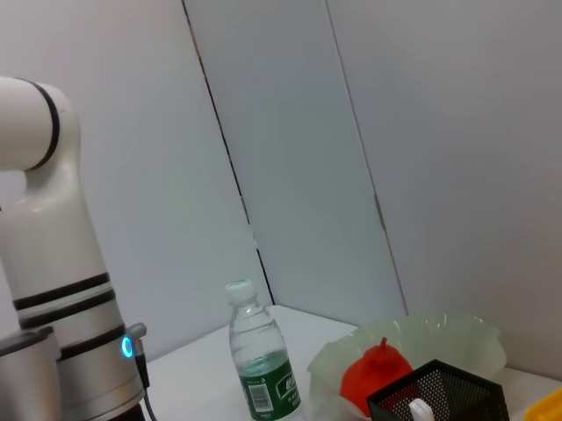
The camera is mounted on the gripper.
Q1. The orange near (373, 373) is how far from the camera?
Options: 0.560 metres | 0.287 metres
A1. 0.560 metres

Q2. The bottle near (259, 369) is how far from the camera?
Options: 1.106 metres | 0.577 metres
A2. 0.577 metres

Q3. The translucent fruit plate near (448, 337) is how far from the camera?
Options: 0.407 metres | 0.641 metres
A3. 0.641 metres

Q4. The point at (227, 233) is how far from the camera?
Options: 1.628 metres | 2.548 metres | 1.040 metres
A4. 1.040 metres

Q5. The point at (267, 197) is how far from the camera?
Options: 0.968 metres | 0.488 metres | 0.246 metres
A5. 0.968 metres

